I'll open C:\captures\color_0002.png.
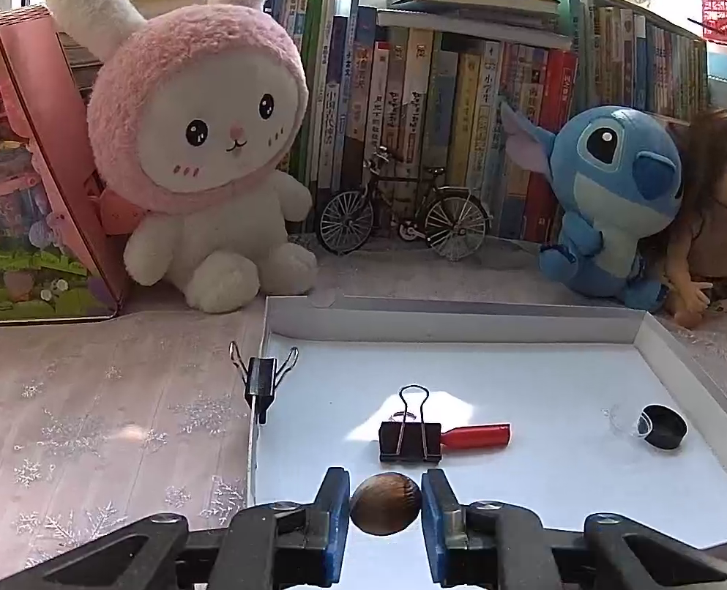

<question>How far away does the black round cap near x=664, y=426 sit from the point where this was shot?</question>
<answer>The camera is separated from the black round cap near x=664, y=426 by 31.3 cm.</answer>
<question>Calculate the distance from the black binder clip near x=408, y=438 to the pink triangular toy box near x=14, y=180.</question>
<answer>Between the black binder clip near x=408, y=438 and the pink triangular toy box near x=14, y=180, the distance is 33.7 cm.</answer>
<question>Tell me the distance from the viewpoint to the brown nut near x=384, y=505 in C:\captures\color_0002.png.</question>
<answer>Judging by eye, the brown nut near x=384, y=505 in C:\captures\color_0002.png is 13.7 cm from the camera.</answer>
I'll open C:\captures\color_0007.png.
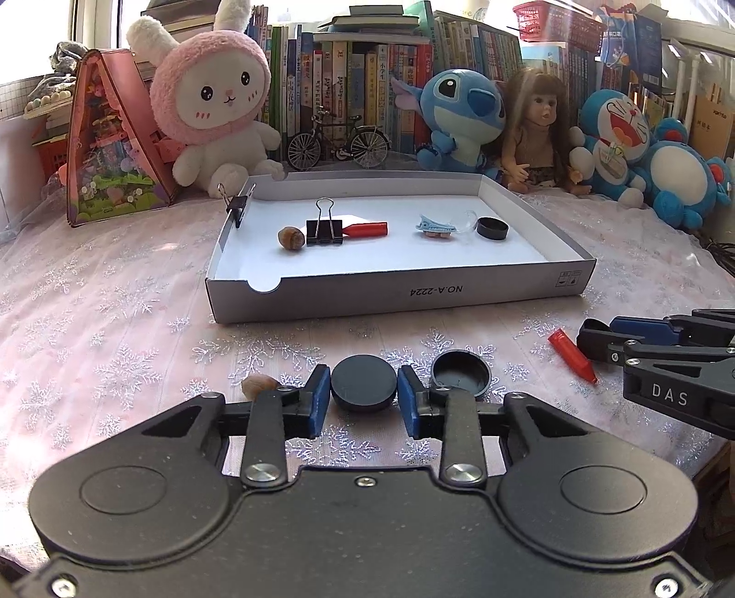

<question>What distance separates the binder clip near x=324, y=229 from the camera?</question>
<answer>The estimated depth of the binder clip near x=324, y=229 from the camera is 30.3 cm.</answer>
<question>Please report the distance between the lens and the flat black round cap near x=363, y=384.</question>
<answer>The flat black round cap near x=363, y=384 has a depth from the camera of 15.9 cm.</answer>
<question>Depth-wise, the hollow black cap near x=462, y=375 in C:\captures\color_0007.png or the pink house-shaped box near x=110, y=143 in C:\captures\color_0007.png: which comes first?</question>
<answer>In the depth comparison of the hollow black cap near x=462, y=375 in C:\captures\color_0007.png and the pink house-shaped box near x=110, y=143 in C:\captures\color_0007.png, the closer one is the hollow black cap.</answer>
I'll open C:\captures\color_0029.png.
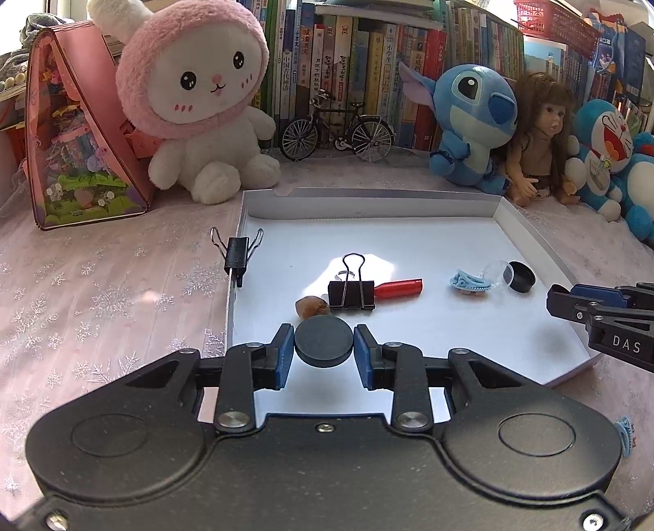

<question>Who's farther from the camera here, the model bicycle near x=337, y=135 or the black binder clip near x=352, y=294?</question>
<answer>Given the model bicycle near x=337, y=135 and the black binder clip near x=352, y=294, the farther one from the lens is the model bicycle.</answer>
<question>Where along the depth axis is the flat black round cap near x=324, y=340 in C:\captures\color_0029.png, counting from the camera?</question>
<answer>The camera's distance to the flat black round cap near x=324, y=340 in C:\captures\color_0029.png comes out to 14.8 cm.</answer>
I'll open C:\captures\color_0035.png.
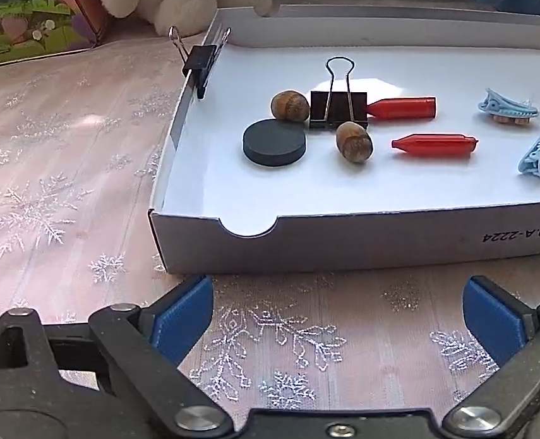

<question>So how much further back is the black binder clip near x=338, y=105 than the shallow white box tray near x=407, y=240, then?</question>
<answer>Depth-wise, the black binder clip near x=338, y=105 exceeds the shallow white box tray near x=407, y=240 by 8.3 cm.</answer>
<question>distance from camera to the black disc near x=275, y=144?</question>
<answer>The camera is separated from the black disc near x=275, y=144 by 24.2 cm.</answer>
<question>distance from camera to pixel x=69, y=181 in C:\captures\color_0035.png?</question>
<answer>Pixel x=69, y=181 in C:\captures\color_0035.png appears at a camera distance of 24.3 cm.</answer>
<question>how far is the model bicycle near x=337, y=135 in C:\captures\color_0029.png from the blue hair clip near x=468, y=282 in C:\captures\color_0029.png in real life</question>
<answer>Measured in 3D, the distance from the blue hair clip near x=468, y=282 in C:\captures\color_0029.png to the model bicycle near x=337, y=135 in C:\captures\color_0029.png is 31.4 cm.</answer>
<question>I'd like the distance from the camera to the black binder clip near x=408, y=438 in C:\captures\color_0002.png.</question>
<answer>Measured from the camera, the black binder clip near x=408, y=438 in C:\captures\color_0002.png is 28.4 cm away.</answer>
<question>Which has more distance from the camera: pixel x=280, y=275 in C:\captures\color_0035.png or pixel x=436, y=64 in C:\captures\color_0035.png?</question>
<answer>Comparing pixel x=280, y=275 in C:\captures\color_0035.png and pixel x=436, y=64 in C:\captures\color_0035.png, the more distant object is pixel x=436, y=64 in C:\captures\color_0035.png.</answer>
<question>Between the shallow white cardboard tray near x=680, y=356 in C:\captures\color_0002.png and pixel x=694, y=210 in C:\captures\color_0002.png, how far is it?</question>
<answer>The real-world distance between pixel x=694, y=210 in C:\captures\color_0002.png and the shallow white cardboard tray near x=680, y=356 in C:\captures\color_0002.png is approximately 21.5 cm.</answer>
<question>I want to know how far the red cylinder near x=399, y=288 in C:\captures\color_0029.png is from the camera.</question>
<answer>The range from the camera to the red cylinder near x=399, y=288 in C:\captures\color_0029.png is 22.8 cm.</answer>
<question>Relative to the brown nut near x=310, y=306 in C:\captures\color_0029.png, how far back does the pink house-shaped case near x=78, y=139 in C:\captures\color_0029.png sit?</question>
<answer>Relative to the brown nut near x=310, y=306 in C:\captures\color_0029.png, the pink house-shaped case near x=78, y=139 in C:\captures\color_0029.png is further back by 3.7 cm.</answer>
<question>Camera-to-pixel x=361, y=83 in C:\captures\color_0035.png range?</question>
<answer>The camera is separated from pixel x=361, y=83 in C:\captures\color_0035.png by 29.7 cm.</answer>
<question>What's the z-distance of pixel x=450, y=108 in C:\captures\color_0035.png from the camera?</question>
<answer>Seen from the camera, pixel x=450, y=108 in C:\captures\color_0035.png lies at a depth of 27.2 cm.</answer>
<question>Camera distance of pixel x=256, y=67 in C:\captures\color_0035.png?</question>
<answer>The distance from the camera to pixel x=256, y=67 in C:\captures\color_0035.png is 31.8 cm.</answer>
